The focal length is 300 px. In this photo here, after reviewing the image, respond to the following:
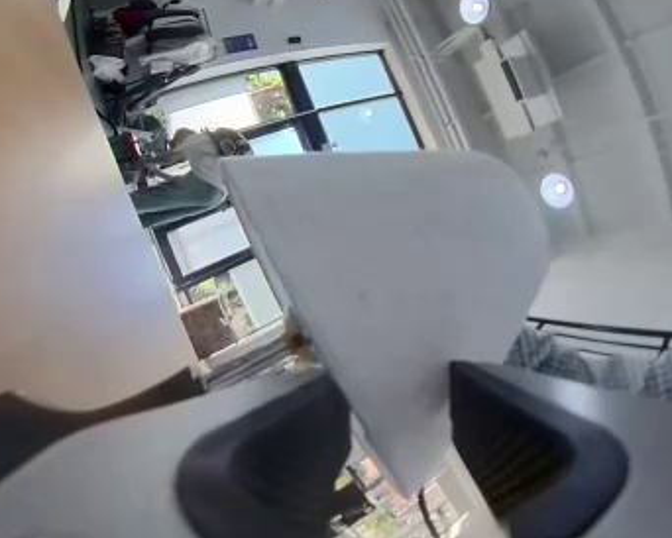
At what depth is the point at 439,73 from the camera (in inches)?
149.04

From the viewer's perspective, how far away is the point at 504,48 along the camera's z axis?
2.898 m

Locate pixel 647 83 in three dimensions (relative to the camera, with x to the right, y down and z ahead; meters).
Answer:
(3.854, -2.236, 1.996)

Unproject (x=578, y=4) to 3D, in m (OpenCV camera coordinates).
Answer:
(3.172, -3.526, 2.177)

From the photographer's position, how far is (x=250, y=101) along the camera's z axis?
3.577m

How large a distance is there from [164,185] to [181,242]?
5.166 feet

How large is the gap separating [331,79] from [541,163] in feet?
11.922

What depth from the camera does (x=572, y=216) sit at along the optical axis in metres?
3.760

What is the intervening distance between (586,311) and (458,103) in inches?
142.70

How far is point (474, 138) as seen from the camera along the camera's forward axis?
4.109 metres

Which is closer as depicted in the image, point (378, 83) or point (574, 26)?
point (574, 26)

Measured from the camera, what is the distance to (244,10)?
311.9cm

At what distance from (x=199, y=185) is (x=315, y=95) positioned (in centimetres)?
267.5

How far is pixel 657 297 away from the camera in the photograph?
6.726 feet

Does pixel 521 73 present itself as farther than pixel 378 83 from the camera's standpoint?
No

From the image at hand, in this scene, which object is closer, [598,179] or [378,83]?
[598,179]

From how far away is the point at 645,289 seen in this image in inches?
88.09

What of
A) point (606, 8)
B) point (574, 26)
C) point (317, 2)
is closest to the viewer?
point (606, 8)

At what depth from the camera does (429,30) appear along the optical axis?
3919 millimetres

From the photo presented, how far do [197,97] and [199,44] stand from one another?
74.9 centimetres

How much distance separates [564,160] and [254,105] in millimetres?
4656

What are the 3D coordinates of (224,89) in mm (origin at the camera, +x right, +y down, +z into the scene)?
(-1553, -2311, 3450)

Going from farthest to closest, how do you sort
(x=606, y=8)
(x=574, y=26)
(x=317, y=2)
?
(x=317, y=2)
(x=574, y=26)
(x=606, y=8)
